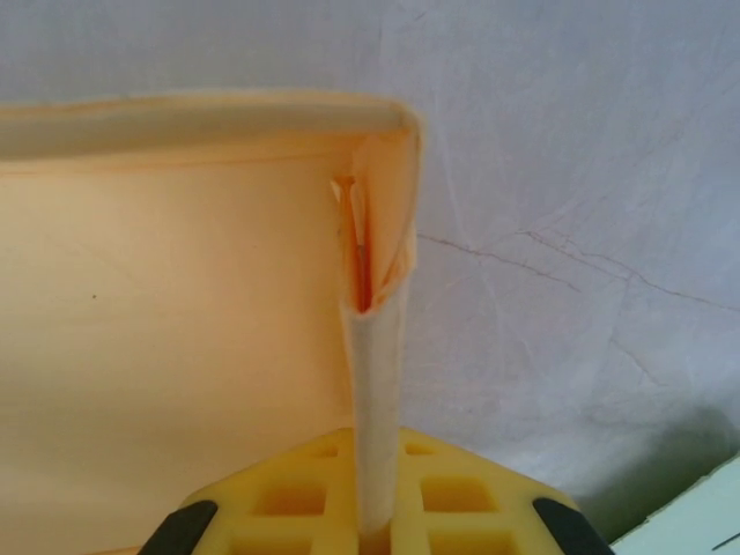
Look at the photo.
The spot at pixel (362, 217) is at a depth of 7.7 centimetres.
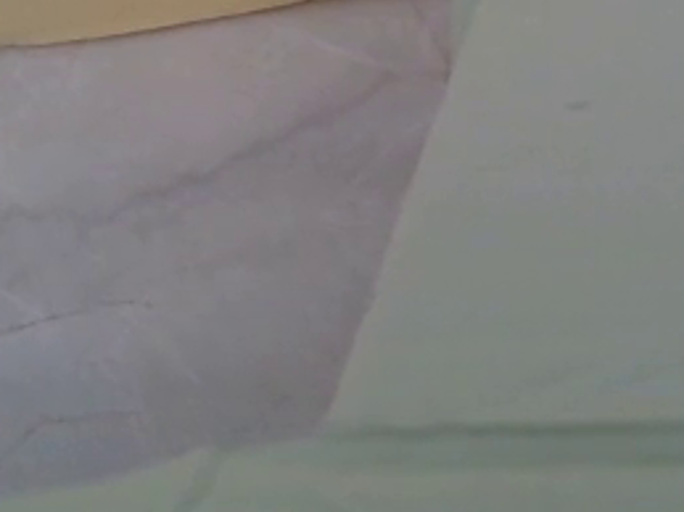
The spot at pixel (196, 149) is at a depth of 16.5 centimetres.
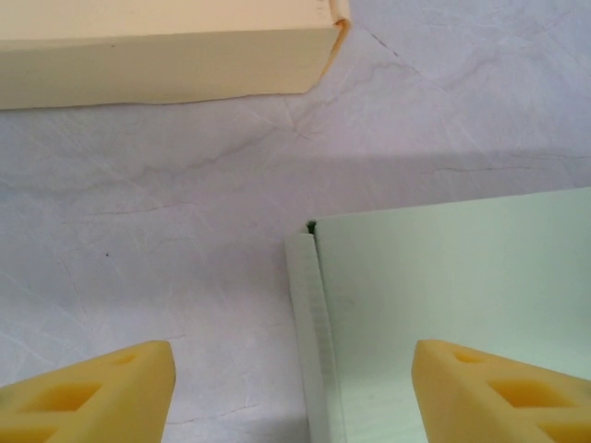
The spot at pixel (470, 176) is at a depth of 18.7 centimetres.
